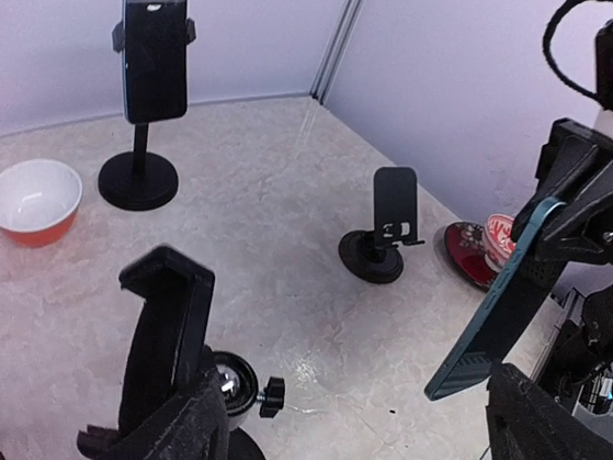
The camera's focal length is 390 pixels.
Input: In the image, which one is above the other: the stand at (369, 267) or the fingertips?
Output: The stand at (369, 267)
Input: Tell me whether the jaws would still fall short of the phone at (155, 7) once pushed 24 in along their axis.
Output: No
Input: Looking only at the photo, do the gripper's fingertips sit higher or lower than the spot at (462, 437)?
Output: Higher
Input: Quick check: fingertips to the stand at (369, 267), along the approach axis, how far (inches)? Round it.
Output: 14
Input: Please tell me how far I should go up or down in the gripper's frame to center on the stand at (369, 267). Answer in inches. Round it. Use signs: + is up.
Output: -8
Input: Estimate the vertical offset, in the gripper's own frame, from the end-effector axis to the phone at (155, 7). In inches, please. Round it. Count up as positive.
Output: +5
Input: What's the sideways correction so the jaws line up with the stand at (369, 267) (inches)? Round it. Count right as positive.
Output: +1
